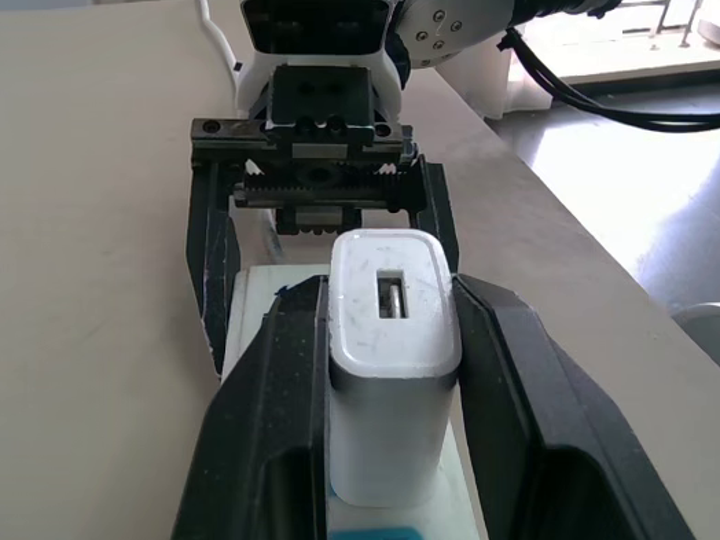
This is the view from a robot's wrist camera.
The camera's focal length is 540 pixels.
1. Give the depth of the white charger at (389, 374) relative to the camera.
85 mm
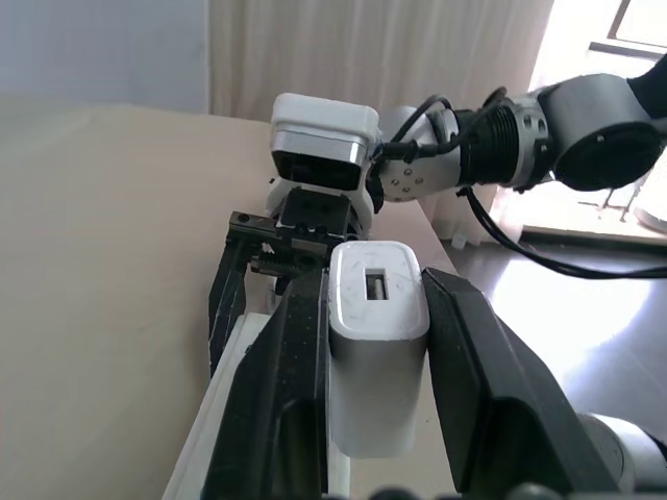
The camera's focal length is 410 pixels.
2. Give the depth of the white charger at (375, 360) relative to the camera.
86 mm
